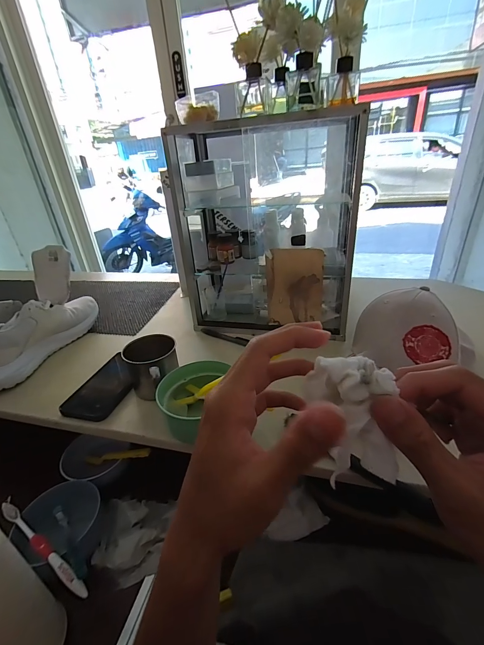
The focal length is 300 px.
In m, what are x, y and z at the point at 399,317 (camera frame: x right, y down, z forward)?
(0.218, -0.007, 0.412)

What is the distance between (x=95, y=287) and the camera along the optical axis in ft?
2.97

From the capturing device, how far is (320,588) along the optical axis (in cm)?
33.8

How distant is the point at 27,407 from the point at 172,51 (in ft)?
5.25

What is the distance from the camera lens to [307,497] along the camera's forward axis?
431 millimetres

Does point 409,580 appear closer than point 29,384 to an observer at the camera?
Yes

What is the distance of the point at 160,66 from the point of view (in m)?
1.38

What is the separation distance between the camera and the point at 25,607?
30.9cm

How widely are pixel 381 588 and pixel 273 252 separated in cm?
45.7

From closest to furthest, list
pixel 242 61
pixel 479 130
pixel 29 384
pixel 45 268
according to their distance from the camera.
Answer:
pixel 242 61
pixel 29 384
pixel 45 268
pixel 479 130

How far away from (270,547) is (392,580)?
0.486ft

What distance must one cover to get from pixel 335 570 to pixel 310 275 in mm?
411

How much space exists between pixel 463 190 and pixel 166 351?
194.6 centimetres

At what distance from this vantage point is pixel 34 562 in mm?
346

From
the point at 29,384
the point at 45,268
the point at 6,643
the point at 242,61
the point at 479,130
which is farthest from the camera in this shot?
the point at 479,130

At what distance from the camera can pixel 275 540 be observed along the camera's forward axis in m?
0.41

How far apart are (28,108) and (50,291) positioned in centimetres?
156.3

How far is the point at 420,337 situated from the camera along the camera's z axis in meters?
0.40

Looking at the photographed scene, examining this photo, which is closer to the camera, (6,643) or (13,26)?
(6,643)

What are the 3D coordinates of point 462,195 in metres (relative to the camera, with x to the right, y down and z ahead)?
(1.220, -0.704, 1.641)

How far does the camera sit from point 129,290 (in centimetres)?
84.6

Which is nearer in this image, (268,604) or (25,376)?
(268,604)

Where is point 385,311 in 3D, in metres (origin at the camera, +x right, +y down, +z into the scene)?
(0.205, -0.016, 0.424)
